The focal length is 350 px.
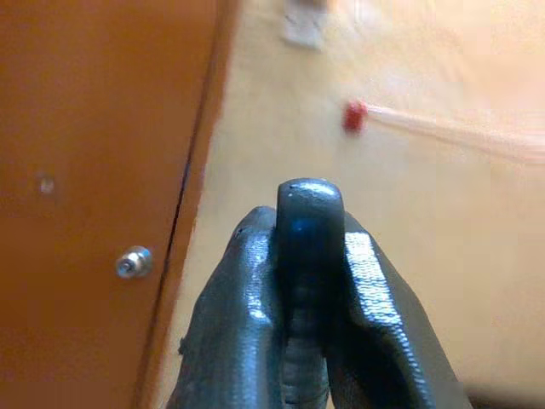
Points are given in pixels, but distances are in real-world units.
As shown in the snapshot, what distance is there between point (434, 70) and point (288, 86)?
29.6cm

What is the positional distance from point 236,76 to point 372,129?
28.1 cm

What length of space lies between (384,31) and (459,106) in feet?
0.692

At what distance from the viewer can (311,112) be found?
2.174 ft

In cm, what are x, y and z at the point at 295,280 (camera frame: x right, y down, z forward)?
(0.4, 1.6, 7.0)

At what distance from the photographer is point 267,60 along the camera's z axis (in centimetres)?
66.1

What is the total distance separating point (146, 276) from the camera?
0.658m

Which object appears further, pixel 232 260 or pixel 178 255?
pixel 178 255

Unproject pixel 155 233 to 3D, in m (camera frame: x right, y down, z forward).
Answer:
(-0.223, 0.062, 0.649)

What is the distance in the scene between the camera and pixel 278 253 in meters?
0.070

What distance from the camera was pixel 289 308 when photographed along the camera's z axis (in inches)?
2.79

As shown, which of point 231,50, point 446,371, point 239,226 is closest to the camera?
point 446,371

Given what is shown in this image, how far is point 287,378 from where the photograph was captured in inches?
2.96

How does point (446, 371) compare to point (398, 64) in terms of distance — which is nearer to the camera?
point (446, 371)

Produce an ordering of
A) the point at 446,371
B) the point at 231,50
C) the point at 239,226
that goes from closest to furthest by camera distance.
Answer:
the point at 446,371
the point at 239,226
the point at 231,50

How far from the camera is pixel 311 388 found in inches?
3.02

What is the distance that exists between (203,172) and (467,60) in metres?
0.572

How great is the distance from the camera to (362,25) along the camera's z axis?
26.40 inches

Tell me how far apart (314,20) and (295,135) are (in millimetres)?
221

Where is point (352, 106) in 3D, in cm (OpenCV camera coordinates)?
(14.9, -17.9, 66.7)

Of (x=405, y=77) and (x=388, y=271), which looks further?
(x=405, y=77)

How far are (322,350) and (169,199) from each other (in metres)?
0.605

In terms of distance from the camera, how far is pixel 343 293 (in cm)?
6.6
